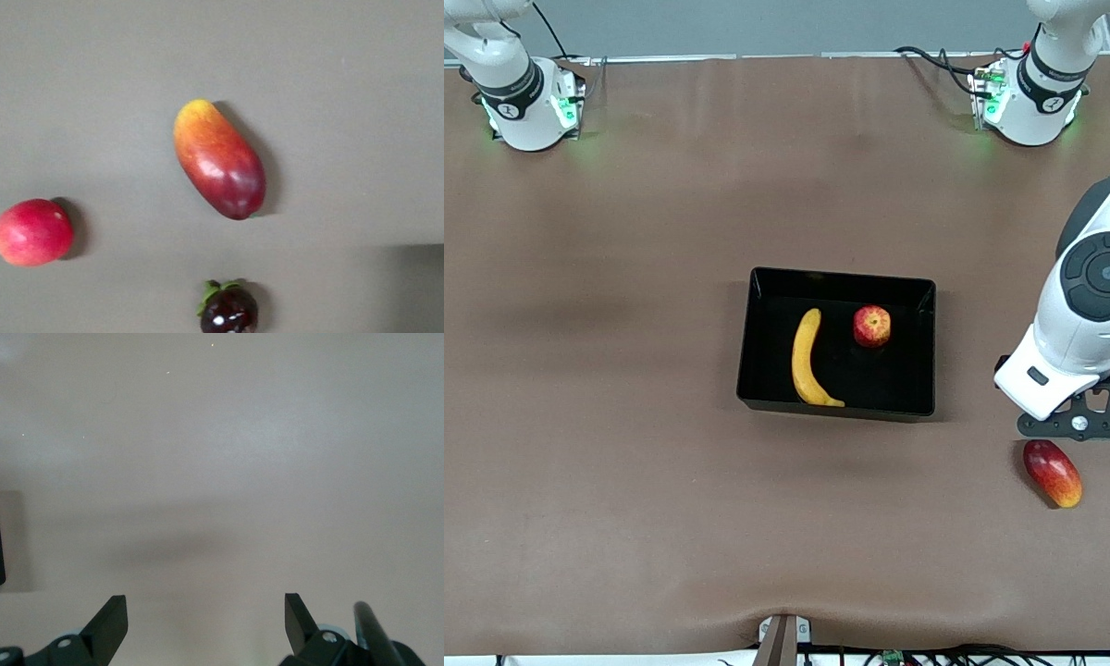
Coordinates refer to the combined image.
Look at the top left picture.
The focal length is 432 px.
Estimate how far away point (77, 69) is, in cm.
47.3
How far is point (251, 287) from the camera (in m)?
0.46
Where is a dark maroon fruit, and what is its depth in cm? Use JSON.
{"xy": [229, 315], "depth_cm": 41.1}
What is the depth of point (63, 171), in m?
0.50
